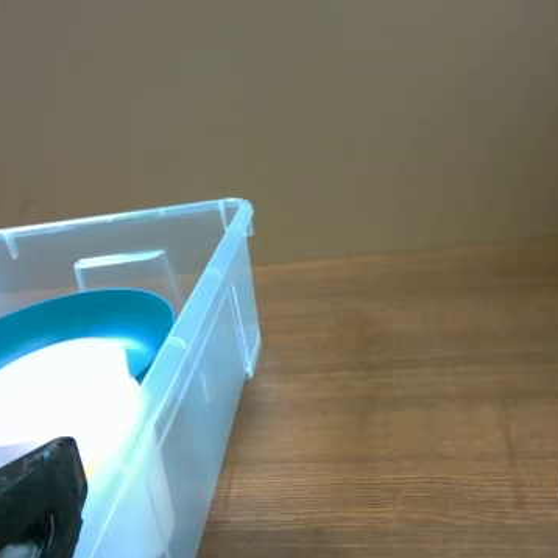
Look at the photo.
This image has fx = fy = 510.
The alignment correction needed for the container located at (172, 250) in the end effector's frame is 15.8 centimetres to the left and 10.0 centimetres down.
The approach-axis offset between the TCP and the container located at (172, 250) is 36.8 centimetres.
